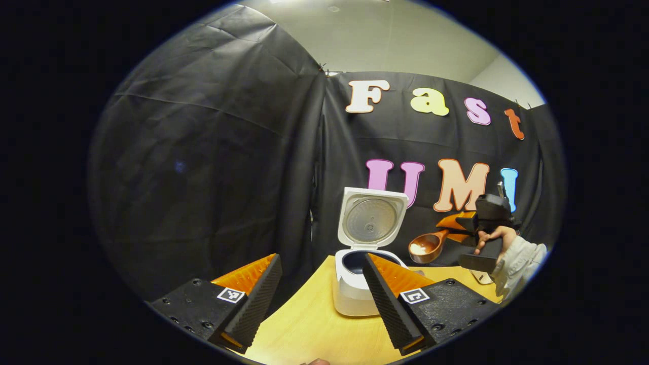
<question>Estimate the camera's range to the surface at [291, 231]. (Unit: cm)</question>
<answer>About 81.7 cm.</answer>
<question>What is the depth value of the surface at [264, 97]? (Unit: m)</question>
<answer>The depth is 0.486 m.</answer>
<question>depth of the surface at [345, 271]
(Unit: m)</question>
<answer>0.422 m.</answer>
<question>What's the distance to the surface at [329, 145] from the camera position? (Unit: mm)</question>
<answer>Its depth is about 944 mm.</answer>
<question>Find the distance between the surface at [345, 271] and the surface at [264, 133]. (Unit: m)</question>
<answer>Around 0.604 m, point to point.</answer>
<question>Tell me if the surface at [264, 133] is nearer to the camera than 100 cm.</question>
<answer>yes</answer>
